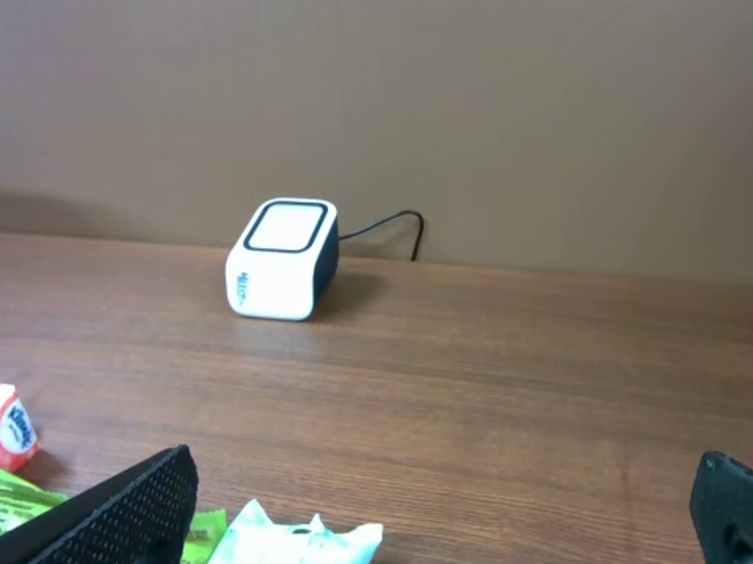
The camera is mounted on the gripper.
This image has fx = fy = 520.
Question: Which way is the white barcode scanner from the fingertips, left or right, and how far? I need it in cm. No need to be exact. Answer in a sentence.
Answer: Measured sideways from the fingers, the position of the white barcode scanner is 15 cm left.

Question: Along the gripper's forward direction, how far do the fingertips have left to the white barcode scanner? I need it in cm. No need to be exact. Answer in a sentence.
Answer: Moving straight along its axis, the tool tip reaches the level of the white barcode scanner after 39 cm.

